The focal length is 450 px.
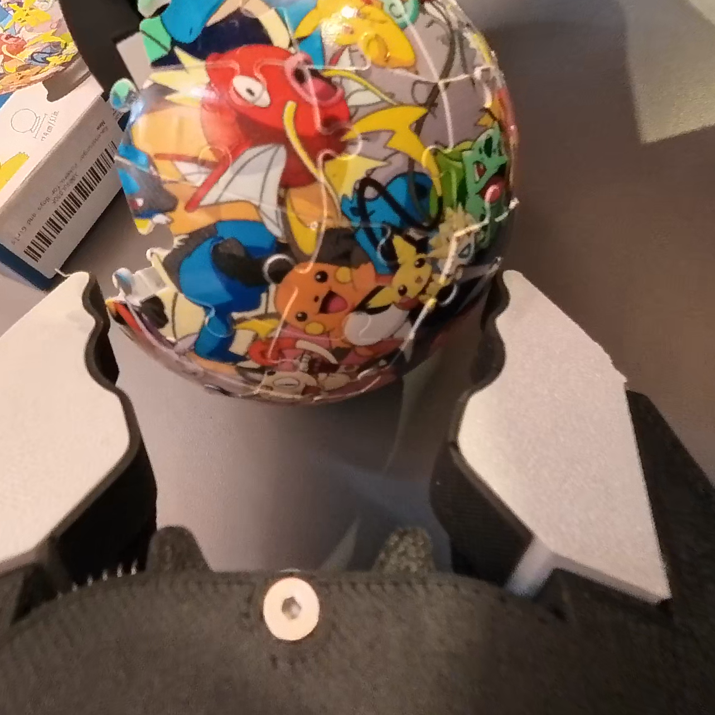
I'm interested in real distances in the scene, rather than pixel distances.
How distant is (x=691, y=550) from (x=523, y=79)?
247 millimetres

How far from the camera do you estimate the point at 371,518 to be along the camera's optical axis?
0.175m

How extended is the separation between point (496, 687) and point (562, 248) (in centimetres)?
19.3

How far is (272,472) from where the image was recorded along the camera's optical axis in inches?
6.97

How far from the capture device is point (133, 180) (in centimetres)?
8.3

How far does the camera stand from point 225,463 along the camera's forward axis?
0.581ft

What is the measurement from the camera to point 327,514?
174 mm

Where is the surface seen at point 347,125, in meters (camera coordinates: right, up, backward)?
(-0.002, 0.044, -0.080)

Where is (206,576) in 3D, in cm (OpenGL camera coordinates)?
(-1.8, -2.5, -5.4)

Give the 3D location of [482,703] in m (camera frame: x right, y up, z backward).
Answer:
(0.011, -0.032, -0.050)

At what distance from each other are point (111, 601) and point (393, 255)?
0.072 meters

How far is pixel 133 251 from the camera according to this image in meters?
0.201

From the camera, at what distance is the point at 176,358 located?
0.103m

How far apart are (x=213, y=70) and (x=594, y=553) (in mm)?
97

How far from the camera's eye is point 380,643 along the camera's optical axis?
0.052m

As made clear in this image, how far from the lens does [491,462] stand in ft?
0.247
